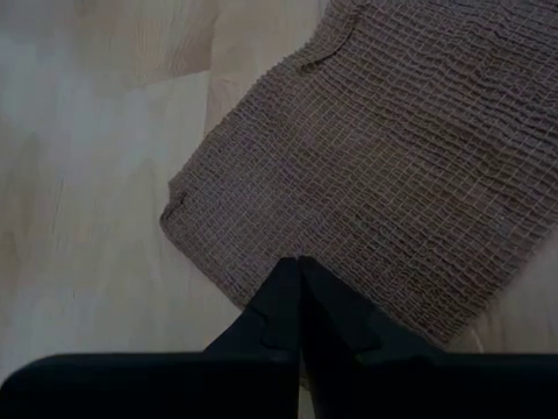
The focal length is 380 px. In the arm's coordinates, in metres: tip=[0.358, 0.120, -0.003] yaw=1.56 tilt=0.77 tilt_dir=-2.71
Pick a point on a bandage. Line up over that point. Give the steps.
Bandage: pixel (398, 151)
Spot straight below the gripper: (300, 275)
Offset right in the image ≈ 0.031 m
Offset up in the image ≈ 0.033 m
Image right, in the arm's axes = (cos(yaw), sin(yaw)) = (cos(1.56), sin(1.56)) = (0.011, 1.000)
Image up, in the arm's axes = (-sin(yaw), cos(yaw)) = (-1.000, 0.011)
Move = offset right · image right + offset up · image up = 0.031 · (0.011, 1.000) + 0.033 · (-1.000, 0.011) = (-0.033, 0.031) m
Target = tip + move = (0.358, 0.120) + (-0.033, 0.031) = (0.325, 0.151) m
Distance to move = √((-0.033)² + 0.031²) = 0.045 m
Lined up before the move (within 0.02 m)? 0.045 ≥ 0.02, so no
